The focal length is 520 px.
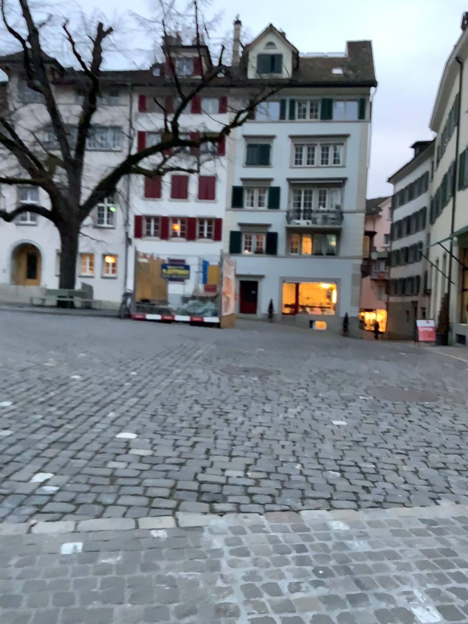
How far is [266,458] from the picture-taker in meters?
3.94

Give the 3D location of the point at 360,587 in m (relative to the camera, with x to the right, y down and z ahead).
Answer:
(0.55, 1.21, 2.23)

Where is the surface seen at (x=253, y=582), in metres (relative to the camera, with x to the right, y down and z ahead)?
(0.09, 1.18, 2.22)

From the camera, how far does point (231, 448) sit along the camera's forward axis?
413 centimetres

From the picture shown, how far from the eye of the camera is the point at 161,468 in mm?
3611

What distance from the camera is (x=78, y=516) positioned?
2.78 meters

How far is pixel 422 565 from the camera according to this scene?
2.44 m

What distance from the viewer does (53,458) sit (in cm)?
368

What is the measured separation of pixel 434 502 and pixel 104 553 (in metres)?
2.02

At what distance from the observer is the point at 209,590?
216cm

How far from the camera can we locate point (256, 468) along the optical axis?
12.2 ft

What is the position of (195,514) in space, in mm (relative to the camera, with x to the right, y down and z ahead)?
(-211, 1161, 2895)

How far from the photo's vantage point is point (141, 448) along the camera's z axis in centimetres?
399

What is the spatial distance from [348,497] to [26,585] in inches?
76.2
